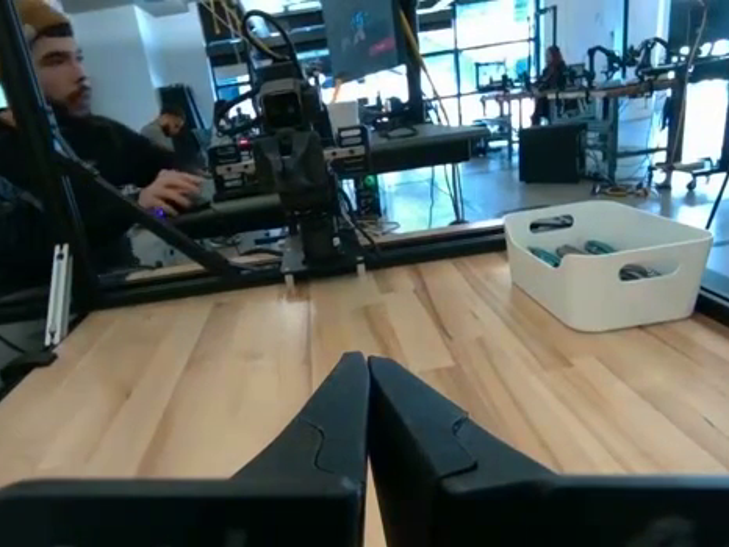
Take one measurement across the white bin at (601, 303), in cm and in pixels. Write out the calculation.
Actual size ≈ 19.4 cm
Edges: (512, 276), (708, 252)
Size in the image = √((708 - 512)² + (276 - 252)²) = 197 px
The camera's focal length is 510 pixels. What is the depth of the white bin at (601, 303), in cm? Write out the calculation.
Distance from the camera = focal length × actual size / size in the image = 510 × 19.4 / 197 = 50.2 cm
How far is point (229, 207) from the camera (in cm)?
105.2
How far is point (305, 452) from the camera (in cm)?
6.4
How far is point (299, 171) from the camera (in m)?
0.577
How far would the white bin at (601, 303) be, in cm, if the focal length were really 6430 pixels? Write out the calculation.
Distance from the camera = focal length × actual size / size in the image = 6430 × 19.4 / 197 = 633.2 cm
